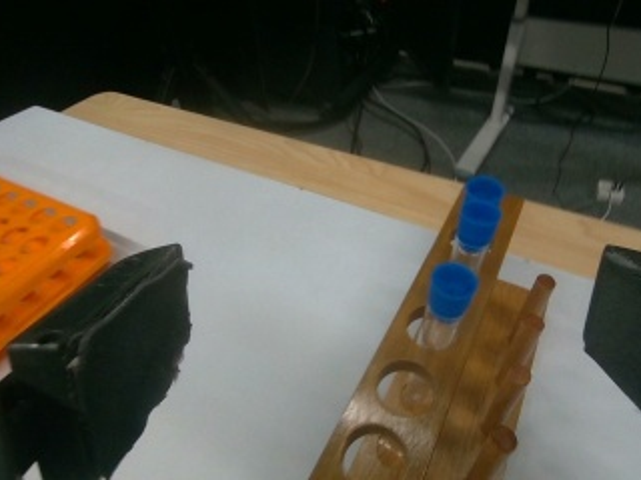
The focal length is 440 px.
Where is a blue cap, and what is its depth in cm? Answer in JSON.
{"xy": [453, 289], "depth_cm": 15.2}
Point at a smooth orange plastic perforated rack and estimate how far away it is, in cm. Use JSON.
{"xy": [13, 247], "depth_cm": 28.6}
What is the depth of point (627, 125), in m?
1.608
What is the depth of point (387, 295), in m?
0.308
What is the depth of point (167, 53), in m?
1.443
